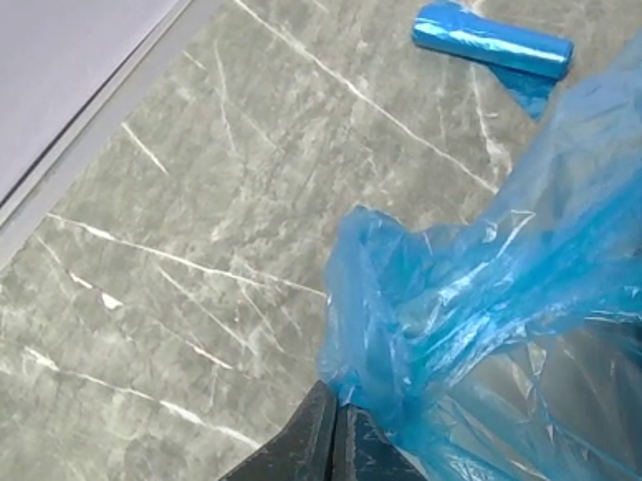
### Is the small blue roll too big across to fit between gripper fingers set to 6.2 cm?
No.

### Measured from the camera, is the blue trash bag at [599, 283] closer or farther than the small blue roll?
Closer.

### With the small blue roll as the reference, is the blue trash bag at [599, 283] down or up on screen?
Down.

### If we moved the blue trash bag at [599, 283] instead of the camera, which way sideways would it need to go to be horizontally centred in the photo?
Left.

